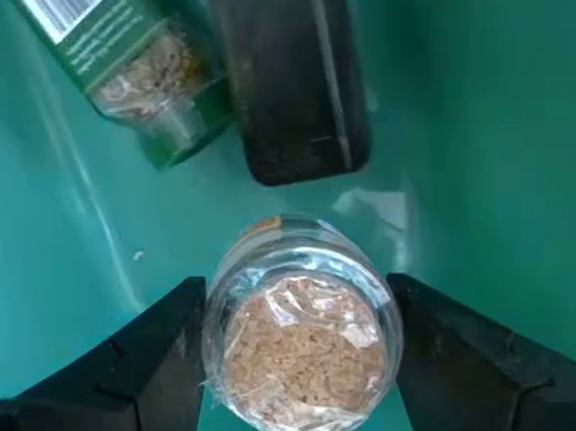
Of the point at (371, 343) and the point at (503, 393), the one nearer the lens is the point at (503, 393).
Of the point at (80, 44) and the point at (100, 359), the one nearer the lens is the point at (100, 359).
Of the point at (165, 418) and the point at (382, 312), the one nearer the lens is the point at (165, 418).
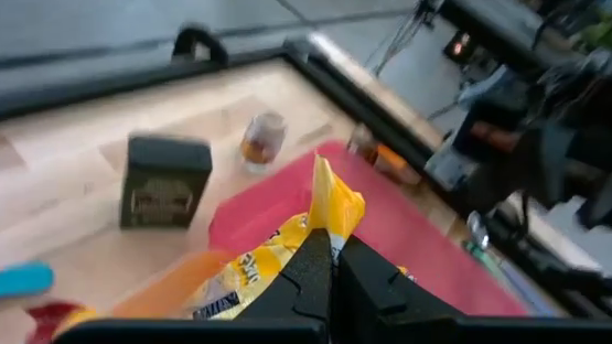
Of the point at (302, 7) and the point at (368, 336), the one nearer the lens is the point at (368, 336).
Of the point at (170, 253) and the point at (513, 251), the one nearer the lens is the point at (170, 253).
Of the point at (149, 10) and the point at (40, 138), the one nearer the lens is the point at (40, 138).
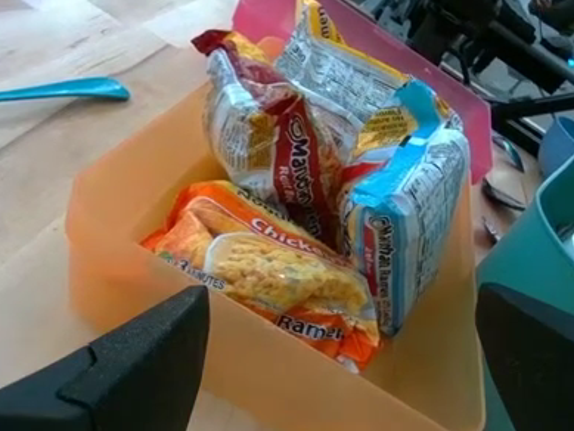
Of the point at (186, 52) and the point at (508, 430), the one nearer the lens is the point at (508, 430).
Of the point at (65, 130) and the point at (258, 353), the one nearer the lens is the point at (258, 353).
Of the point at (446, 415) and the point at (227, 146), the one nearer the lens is the point at (446, 415).
